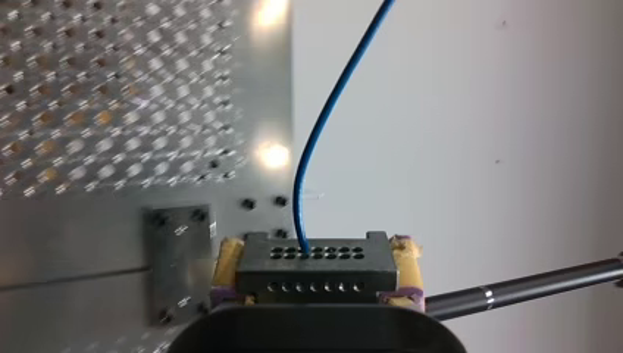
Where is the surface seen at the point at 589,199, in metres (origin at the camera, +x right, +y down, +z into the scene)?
(0.927, 0.035, 1.488)

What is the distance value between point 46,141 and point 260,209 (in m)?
0.17

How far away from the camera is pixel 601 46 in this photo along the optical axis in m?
1.43

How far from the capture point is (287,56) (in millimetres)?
383

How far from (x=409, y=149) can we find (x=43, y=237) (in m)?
1.00

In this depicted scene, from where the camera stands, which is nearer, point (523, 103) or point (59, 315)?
point (59, 315)

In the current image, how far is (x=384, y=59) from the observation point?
45.06 inches

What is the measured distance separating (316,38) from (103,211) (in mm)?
817

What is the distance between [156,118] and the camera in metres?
0.35

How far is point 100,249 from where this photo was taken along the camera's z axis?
0.34 metres

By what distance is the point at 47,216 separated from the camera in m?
0.33

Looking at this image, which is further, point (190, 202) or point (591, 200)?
point (591, 200)

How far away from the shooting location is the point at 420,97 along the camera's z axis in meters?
1.20

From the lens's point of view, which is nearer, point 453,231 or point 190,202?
point 190,202

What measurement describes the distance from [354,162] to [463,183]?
1.182 ft

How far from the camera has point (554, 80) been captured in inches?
53.89

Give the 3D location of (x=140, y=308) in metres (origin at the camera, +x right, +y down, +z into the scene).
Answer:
(-0.139, 0.096, 0.357)
